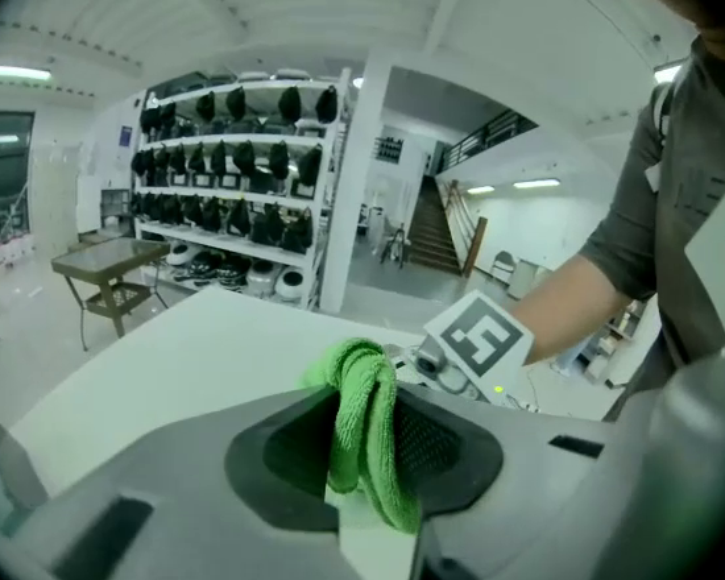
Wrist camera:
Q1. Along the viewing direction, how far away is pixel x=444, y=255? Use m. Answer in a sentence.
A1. I'd estimate 4.19 m.

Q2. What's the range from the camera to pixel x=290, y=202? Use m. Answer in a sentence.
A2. That's 1.25 m.

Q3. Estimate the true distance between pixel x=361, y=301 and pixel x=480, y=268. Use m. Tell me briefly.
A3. Estimated: 4.02 m.

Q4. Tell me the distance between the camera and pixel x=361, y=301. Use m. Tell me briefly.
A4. Depth: 2.32 m.

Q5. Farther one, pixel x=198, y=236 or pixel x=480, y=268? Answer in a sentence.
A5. Pixel x=480, y=268 is the farther one.

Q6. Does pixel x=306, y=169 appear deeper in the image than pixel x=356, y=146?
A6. No.

